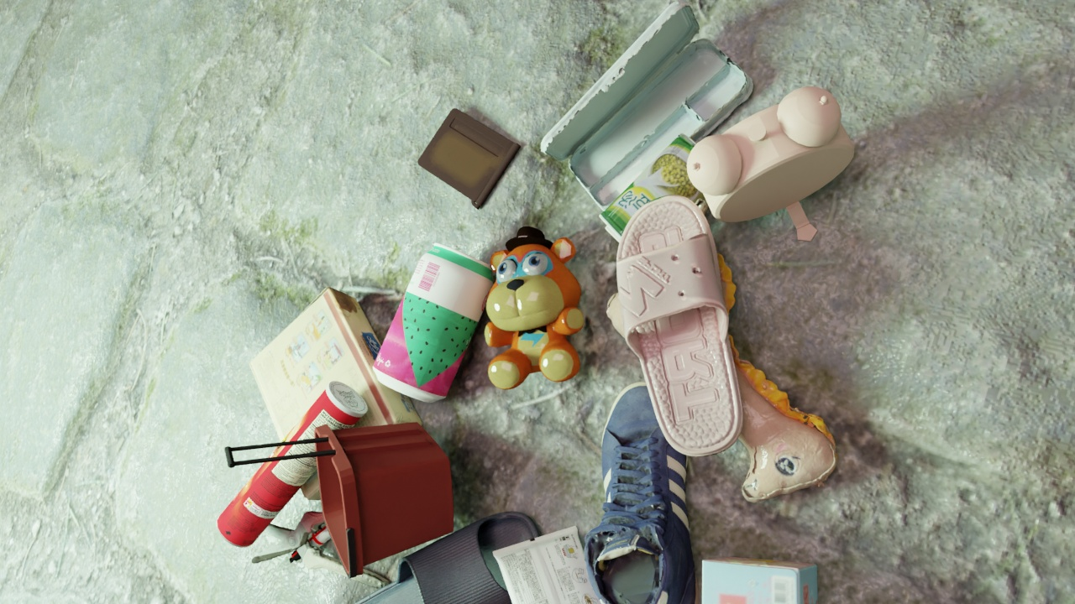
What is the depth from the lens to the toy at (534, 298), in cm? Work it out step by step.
Opposite edges: (522, 226), (521, 382)
Real span parallel to the image plane ~ 16.6 cm
Apparent span = sqrt((522 - 521)**2 + (382 - 226)**2) = 156 px
Focal length ~ 770 px
Distance = focal length * real span / apparent span = 770 * 16.6 / 156 = 81.9 cm
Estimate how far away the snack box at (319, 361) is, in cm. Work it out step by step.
Opposite edges: (328, 287), (401, 423)
Real span parallel to the image plane ~ 18.7 cm
Apparent span = sqrt((401 - 328)**2 + (423 - 287)**2) = 154 px
Distance = focal length * real span / apparent span = 770 * 18.7 / 154 = 93.5 cm
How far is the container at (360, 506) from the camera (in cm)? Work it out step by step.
Opposite edges: (228, 465), (450, 465)
Real span parallel to the image plane ~ 22.3 cm
Apparent span = 450 - 228 = 222 px
Distance = focal length * real span / apparent span = 770 * 22.3 / 222 = 77.3 cm
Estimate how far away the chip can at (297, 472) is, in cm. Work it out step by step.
Opposite edges: (354, 390), (226, 539)
Real span parallel to the image plane ~ 22.1 cm
Apparent span = sqrt((354 - 226)**2 + (539 - 390)**2) = 196 px
Distance = focal length * real span / apparent span = 770 * 22.1 / 196 = 86.8 cm
